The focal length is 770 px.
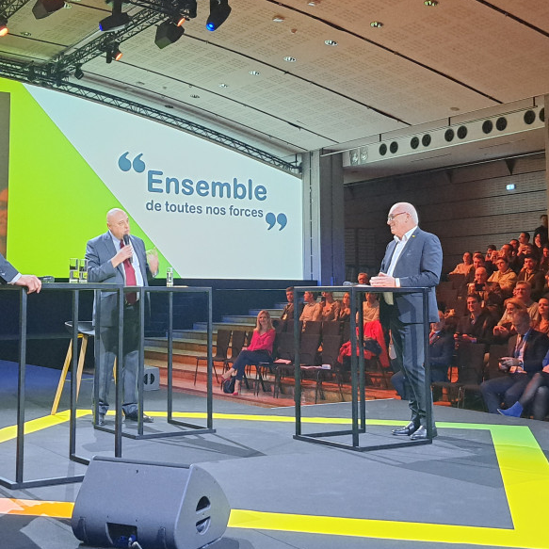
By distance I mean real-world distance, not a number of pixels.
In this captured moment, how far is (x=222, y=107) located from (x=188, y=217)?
1979mm

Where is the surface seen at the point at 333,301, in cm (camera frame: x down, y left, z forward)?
(37, -81, 1091)

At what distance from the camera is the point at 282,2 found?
9.53 meters

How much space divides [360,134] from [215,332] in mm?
4396

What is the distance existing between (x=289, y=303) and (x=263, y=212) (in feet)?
10.1

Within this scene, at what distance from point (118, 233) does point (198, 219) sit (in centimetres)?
859

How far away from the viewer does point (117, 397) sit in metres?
3.24

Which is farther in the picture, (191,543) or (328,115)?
(328,115)

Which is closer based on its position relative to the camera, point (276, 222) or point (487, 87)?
point (487, 87)

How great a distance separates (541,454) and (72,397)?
2.32 metres

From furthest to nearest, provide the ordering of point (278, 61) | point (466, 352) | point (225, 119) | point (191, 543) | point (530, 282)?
point (225, 119) → point (278, 61) → point (530, 282) → point (466, 352) → point (191, 543)

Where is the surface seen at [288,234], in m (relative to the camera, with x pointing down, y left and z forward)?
(-0.79, -0.26, 15.02)

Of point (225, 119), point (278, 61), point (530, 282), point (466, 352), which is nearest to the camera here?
point (466, 352)

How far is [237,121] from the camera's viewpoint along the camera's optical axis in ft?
45.1

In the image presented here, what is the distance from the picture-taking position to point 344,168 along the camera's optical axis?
15.2 m

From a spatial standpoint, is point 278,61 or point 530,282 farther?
point 278,61

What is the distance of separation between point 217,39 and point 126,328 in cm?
690

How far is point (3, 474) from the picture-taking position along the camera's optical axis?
10.9ft

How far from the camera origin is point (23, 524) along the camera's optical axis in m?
2.60

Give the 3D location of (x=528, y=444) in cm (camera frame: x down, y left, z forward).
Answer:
(90, -134, 433)

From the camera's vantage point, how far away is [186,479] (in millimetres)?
2321

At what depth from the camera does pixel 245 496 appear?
10.1 feet

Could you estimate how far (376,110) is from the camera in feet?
41.5
